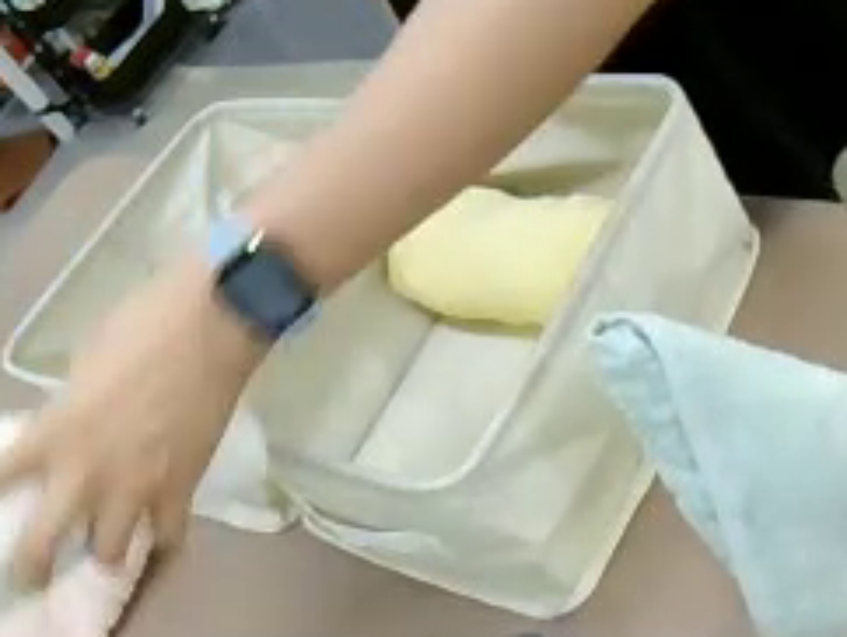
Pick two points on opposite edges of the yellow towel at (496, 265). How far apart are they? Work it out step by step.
Actual size ~ 8.1 cm
Endpoints: (492, 323), (503, 194)
Apparent size = sqrt((503 - 492)**2 + (323 - 194)**2) = 129 px
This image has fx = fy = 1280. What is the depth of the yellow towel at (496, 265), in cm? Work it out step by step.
Distance = focal length * actual size / apparent size = 1280 * 8.1 / 129 = 80.4 cm
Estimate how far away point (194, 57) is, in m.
3.416
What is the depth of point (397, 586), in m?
0.757
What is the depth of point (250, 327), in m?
0.583
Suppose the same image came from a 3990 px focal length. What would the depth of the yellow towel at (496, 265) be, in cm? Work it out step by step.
Distance = focal length * actual size / apparent size = 3990 * 8.1 / 129 = 250.5 cm
